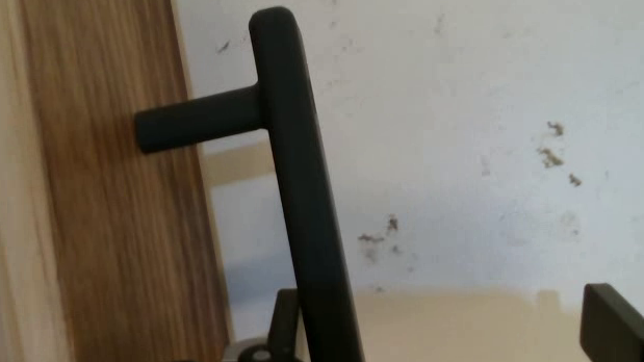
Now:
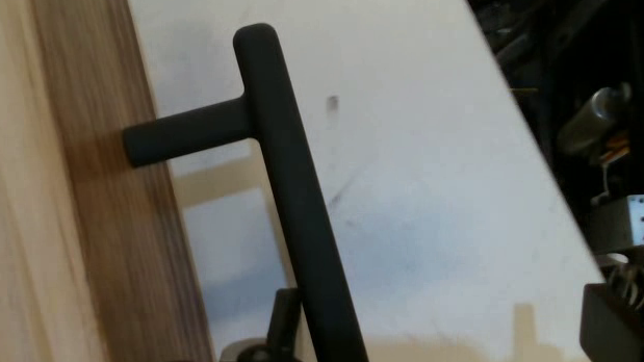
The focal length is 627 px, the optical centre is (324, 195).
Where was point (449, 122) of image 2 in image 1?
out of view
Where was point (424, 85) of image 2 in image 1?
out of view
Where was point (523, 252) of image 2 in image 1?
out of view
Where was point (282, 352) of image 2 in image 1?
on the gripper
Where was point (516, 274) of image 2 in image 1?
out of view
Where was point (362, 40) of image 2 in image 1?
out of view
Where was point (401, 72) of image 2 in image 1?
out of view
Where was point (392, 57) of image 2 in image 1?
out of view
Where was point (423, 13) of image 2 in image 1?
out of view
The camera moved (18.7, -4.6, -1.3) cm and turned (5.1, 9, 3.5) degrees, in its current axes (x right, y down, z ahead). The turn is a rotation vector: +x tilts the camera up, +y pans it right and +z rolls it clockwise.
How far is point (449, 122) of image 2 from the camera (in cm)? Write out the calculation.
Match in image 1: out of view, so can't triangulate
Depth ~ 26.4 cm
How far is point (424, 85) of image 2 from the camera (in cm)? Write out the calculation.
Match in image 1: out of view, so can't triangulate
Depth ~ 26.7 cm
